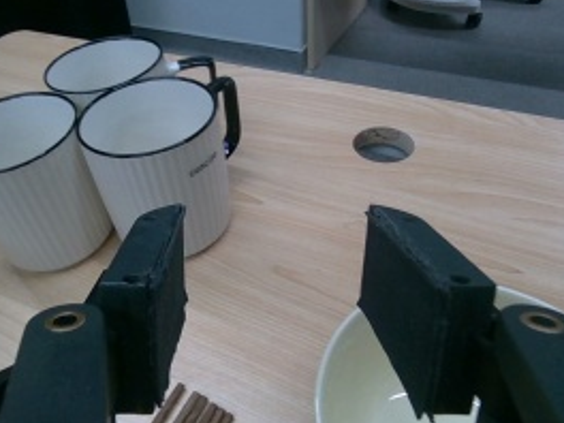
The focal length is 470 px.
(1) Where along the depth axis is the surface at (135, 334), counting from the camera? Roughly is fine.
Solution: 71 mm
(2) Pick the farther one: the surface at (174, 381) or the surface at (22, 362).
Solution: The surface at (174, 381)
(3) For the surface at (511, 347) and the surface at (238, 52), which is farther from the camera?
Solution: The surface at (238, 52)
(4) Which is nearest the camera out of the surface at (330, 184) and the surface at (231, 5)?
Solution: The surface at (330, 184)
